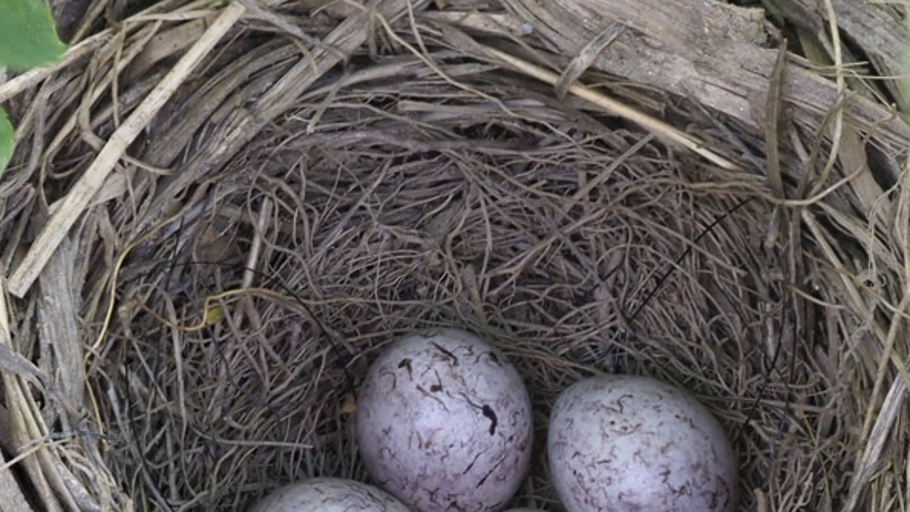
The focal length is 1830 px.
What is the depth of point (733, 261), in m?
0.187
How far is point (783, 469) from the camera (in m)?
0.188
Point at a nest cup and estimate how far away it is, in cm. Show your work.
Pixel: (504, 275)
Edges: (130, 262), (860, 403)
Apparent size = sqrt((860 - 130)^2 + (403 - 262)^2) = 743 px
True size: about 7.8 cm
Depth = focal length * true size / apparent size = 1830 * 7.8 / 743 = 19.2 cm
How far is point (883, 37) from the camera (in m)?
0.162
